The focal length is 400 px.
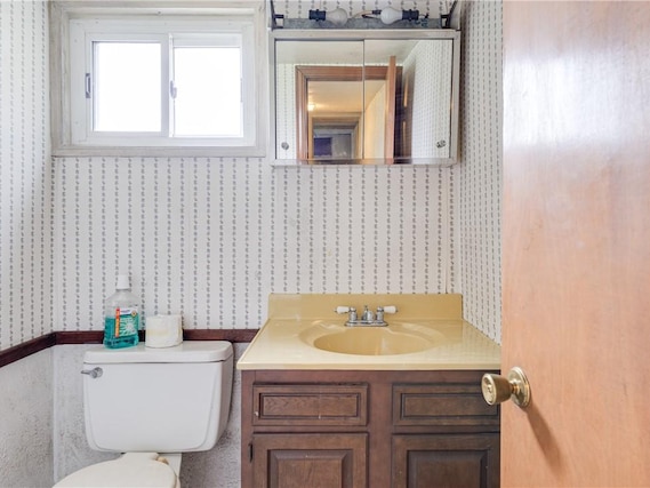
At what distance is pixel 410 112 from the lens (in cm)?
143

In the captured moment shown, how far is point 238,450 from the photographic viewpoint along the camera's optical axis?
1.52 meters

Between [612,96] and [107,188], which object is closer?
[612,96]

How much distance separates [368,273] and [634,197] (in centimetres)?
117

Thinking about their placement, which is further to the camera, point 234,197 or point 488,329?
point 234,197

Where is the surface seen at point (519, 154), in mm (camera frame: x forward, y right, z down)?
(638, 305, -140)

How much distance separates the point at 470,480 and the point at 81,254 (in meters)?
1.49

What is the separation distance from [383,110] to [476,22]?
1.33 feet

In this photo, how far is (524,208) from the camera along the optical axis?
62 cm

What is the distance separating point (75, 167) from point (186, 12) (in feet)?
2.40

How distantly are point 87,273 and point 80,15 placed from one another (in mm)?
994

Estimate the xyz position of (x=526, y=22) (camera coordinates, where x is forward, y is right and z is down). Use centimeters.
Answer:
(62, 31, -34)

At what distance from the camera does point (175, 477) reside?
1.14 meters

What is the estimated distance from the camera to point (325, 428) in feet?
3.47

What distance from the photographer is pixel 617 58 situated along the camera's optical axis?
0.43 metres

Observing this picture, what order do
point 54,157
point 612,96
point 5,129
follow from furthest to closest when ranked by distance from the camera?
point 54,157
point 5,129
point 612,96

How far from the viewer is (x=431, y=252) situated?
157 centimetres

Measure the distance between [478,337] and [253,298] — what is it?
81 centimetres

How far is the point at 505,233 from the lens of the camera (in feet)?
2.24

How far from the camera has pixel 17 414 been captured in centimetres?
131

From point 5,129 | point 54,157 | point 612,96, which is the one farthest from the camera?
point 54,157

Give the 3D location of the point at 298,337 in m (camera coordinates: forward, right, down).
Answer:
(1.32, -0.09, 0.31)

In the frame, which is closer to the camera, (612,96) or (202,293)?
(612,96)
